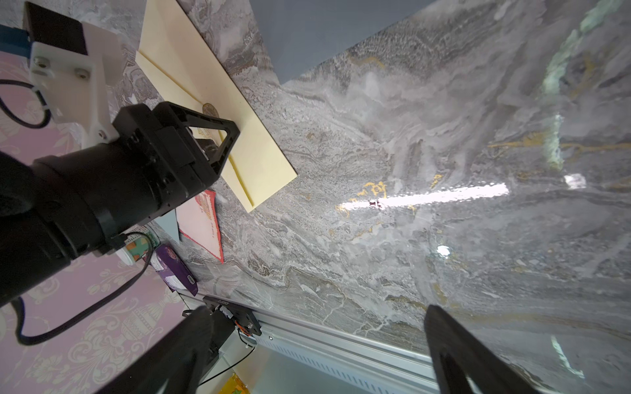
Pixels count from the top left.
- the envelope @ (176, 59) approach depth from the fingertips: 21.3 cm
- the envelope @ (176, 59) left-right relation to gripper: left
